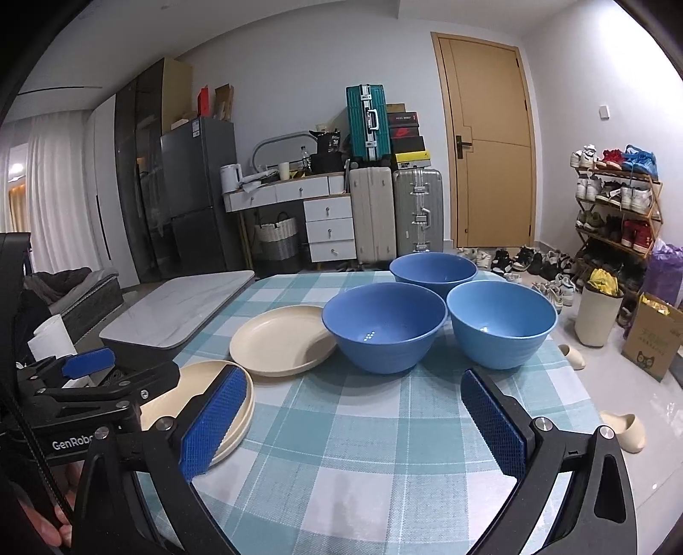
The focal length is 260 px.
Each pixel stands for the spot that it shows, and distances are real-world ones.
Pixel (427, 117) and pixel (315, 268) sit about 1.7 metres from each other.
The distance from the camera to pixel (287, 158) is 2.1 metres.
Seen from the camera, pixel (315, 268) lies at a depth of 2.1 metres.
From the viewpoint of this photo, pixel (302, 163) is 1.7 metres away.
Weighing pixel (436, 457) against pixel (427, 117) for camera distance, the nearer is pixel (436, 457).
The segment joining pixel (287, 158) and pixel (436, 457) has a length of 2.4 metres.
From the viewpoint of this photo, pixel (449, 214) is 2.2 metres away.
